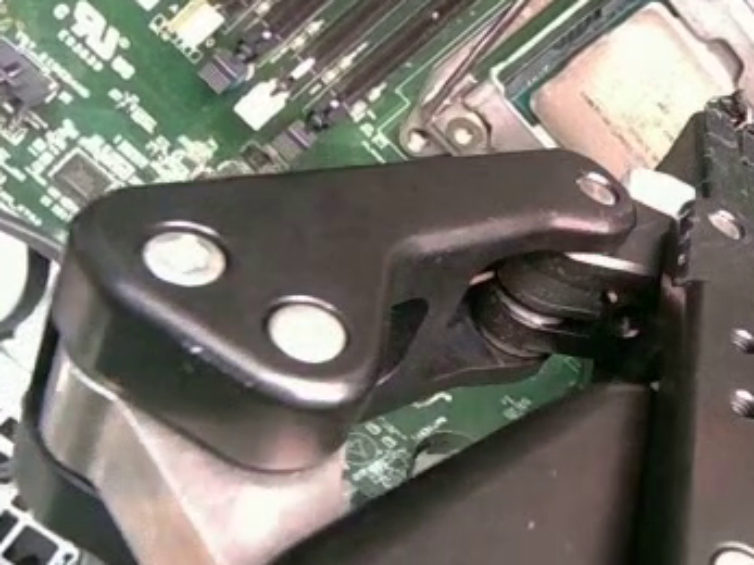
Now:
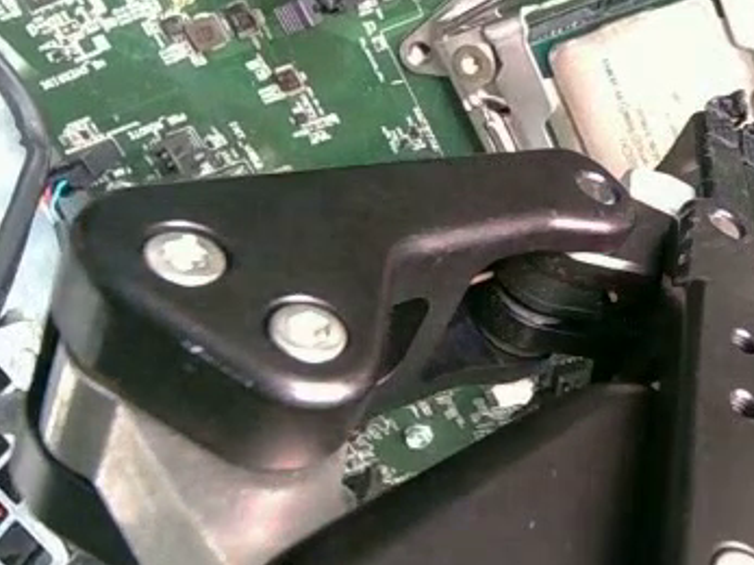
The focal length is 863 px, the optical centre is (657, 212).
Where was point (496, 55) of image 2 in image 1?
[483, 119]
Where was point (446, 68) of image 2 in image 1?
[444, 145]
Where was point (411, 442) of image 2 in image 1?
hidden
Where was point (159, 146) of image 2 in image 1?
hidden
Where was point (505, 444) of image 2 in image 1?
on the gripper
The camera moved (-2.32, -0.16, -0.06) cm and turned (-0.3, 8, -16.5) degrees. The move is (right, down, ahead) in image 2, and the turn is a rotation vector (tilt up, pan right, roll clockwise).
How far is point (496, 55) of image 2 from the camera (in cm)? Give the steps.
Same point in image 1: (483, 119)
Lens distortion: small
Corrected for the turn = (483, 119) rotated by (0.3, -8, 16.5) degrees = (391, 46)
Disparity in x = 391 − 496 = -105 px
Pixels from centre = 391 − 657 = -266 px
Depth = (focal length × move right − pixels from centre × move ahead) / disparity = (863 × (-2.32) − (-266) × (-0.06)) / (-105) = (-2002.16 − 15.96) / (-105) = -2018.12 / (-105) = 19.2 cm
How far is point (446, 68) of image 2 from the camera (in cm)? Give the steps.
Same point in image 1: (444, 145)
Lens distortion: small
Corrected for the turn = (444, 145) rotated by (0.3, -8, 16.5) degrees = (343, 59)
Disparity in x = 343 − 446 = -103 px
Pixels from centre = 343 − 657 = -314 px
Depth = (focal length × move right − pixels from centre × move ahead) / disparity = (863 × (-2.32) − (-314) × (-0.06)) / (-103) = (-2002.16 − 18.84) / (-103) = -2021 / (-103) = 19.6 cm
